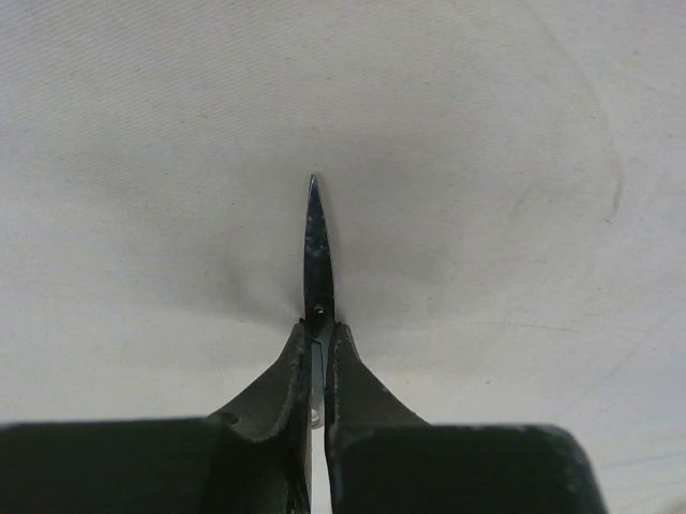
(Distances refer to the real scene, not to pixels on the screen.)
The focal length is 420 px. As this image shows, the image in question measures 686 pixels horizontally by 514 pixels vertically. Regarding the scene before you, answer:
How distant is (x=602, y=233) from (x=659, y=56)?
0.052 meters

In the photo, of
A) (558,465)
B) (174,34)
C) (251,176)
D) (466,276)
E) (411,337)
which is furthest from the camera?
(411,337)

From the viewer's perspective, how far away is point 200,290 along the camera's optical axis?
0.441ft

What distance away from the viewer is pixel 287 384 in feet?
0.300

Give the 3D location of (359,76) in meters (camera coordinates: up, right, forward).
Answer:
(0.040, 0.002, 0.091)

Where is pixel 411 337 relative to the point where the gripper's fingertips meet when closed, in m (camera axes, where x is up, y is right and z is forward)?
(-0.005, 0.031, 0.010)

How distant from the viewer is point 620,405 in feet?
0.669

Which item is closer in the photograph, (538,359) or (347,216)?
(347,216)

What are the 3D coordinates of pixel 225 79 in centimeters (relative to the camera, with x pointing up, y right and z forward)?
(3.9, -2.7, 9.0)

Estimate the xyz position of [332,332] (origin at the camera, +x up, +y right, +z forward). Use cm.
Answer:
(-2.3, -0.6, 13.7)

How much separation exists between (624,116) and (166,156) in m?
0.112

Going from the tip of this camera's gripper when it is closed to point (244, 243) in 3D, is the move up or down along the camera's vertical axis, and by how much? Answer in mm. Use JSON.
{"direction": "up", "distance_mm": 29}

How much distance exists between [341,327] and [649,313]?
115 mm

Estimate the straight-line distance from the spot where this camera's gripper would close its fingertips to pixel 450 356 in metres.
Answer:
0.054

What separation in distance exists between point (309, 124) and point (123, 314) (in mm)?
94

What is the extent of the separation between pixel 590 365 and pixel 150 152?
18.4 centimetres

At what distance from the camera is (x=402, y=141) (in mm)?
102

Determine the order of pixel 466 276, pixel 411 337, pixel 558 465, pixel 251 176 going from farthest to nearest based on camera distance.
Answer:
1. pixel 411 337
2. pixel 466 276
3. pixel 251 176
4. pixel 558 465

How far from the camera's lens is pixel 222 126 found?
0.097 metres

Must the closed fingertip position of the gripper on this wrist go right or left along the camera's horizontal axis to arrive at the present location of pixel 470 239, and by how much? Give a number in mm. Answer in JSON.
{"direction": "right", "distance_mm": 44}

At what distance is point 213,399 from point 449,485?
171mm

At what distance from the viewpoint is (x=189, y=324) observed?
0.481 ft

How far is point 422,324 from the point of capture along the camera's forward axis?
6.02 inches

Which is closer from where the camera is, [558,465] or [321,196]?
[558,465]

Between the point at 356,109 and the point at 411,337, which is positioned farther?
the point at 411,337

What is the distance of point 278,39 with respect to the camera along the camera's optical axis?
8.5 cm

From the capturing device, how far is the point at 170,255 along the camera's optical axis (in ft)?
0.405
